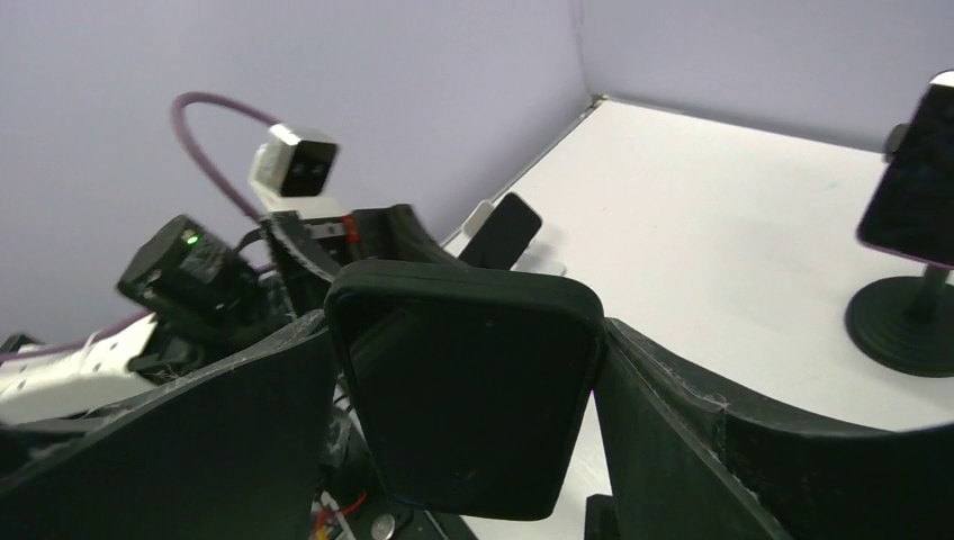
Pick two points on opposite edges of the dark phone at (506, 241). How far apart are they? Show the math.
Real size ≈ 6.8 cm
Edges: (484, 224), (521, 252)
Size in pixels = sqrt((521 - 484)^2 + (252 - 224)^2) = 46 px
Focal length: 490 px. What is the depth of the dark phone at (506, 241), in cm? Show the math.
Distance = focal length * real size / size in pixels = 490 * 6.8 / 46 = 72.4 cm
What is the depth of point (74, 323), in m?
0.617
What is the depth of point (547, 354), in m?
0.120
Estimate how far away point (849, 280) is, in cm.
53.7
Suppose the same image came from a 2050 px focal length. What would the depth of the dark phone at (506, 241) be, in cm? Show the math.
Distance = focal length * real size / size in pixels = 2050 * 6.8 / 46 = 303.0 cm
